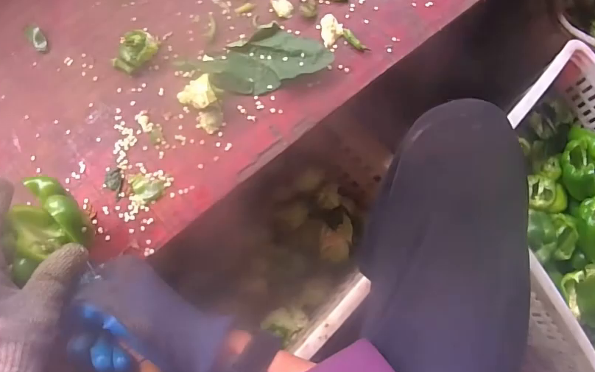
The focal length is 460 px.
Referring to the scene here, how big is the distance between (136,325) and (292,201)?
359 millimetres

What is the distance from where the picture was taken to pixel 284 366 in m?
0.286

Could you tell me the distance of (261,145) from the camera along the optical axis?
15.94 inches

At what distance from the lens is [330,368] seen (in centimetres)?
28.8

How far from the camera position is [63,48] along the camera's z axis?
421 mm

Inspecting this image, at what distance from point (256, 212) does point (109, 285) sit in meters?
0.308

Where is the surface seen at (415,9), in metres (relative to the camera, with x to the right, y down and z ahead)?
(0.133, -0.190, 0.454)

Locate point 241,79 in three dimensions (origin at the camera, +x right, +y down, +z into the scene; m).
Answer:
(-0.050, -0.100, 0.415)

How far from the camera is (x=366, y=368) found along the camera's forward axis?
0.292 meters

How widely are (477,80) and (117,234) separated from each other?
0.798 m

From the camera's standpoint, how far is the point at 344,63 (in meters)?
0.424

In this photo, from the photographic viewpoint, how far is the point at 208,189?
1.288ft

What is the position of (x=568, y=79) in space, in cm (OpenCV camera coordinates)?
(45.9, -18.7, 64.8)

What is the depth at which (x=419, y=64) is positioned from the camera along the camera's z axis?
88.7 cm

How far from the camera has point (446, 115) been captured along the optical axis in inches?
11.27
